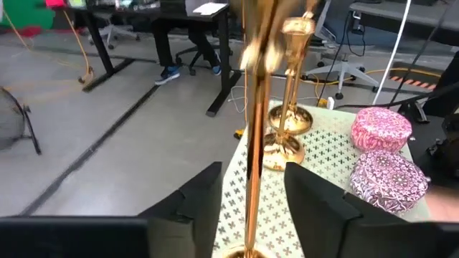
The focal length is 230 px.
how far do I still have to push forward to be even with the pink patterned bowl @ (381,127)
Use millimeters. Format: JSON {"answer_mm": 163}
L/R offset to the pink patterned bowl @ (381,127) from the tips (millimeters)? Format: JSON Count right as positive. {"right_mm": 168}
